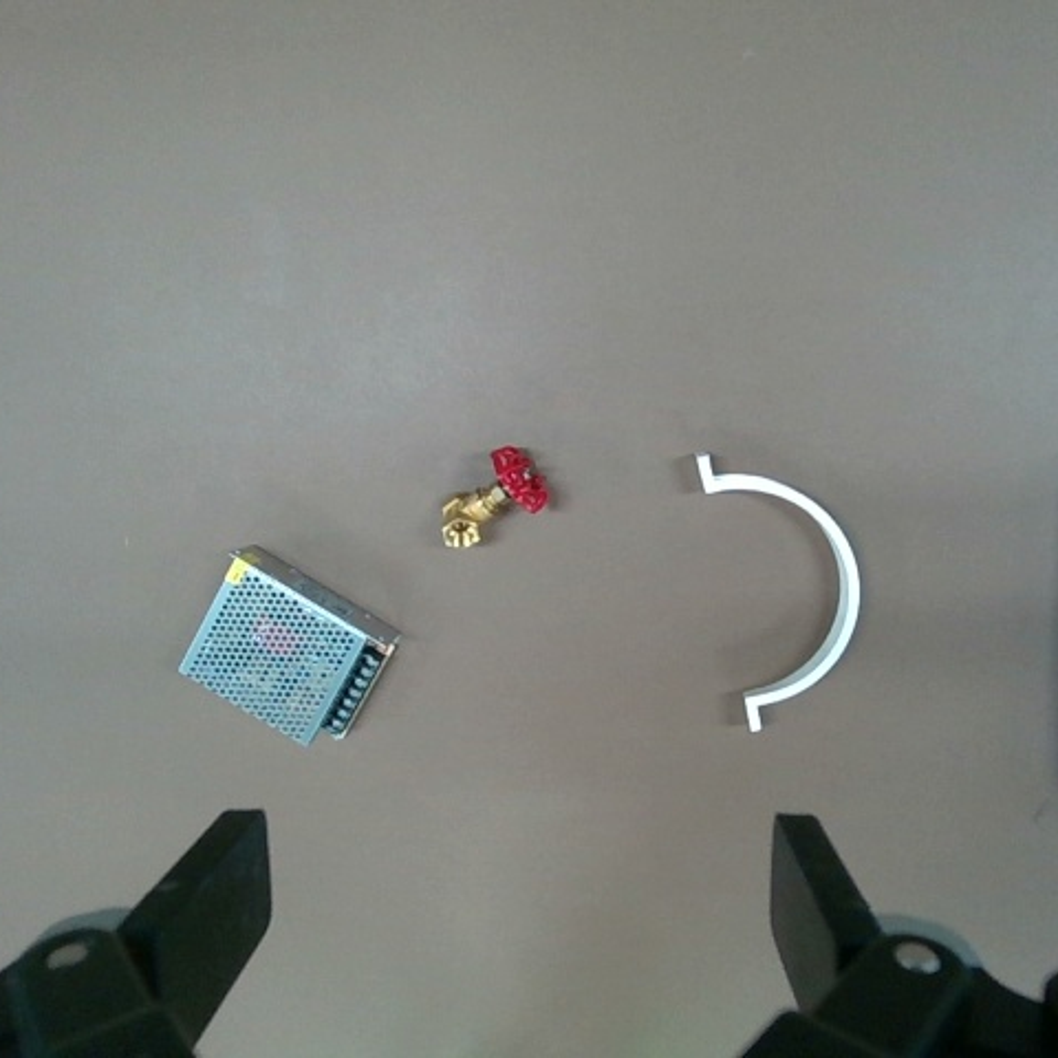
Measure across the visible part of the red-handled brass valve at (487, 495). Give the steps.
Physical size ≈ 7.3 cm
Opposite edges: (444, 517), (537, 471)
Apparent size = √((537 − 444)² + (517 − 471)²) = 104 px
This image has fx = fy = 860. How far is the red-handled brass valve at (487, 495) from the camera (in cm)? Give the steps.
Distance from the camera = focal length × physical size / apparent size = 860 × 7.3 / 104 = 60.4 cm
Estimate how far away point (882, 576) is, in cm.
60.1
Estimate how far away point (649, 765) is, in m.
0.64
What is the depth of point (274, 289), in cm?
60.4
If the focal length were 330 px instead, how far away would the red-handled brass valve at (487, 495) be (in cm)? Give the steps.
Distance from the camera = focal length × physical size / apparent size = 330 × 7.3 / 104 = 23.2 cm
